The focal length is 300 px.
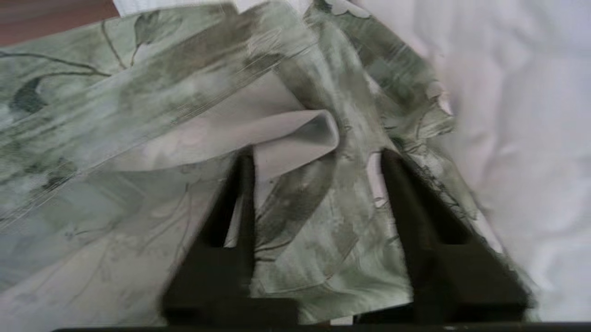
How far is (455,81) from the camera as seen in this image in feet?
0.759

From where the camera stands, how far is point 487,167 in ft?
0.807

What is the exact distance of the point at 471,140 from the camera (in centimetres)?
24.2

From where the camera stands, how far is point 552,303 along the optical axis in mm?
252

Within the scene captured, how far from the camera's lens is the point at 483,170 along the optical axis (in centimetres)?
24.8

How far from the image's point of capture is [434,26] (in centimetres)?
22.7
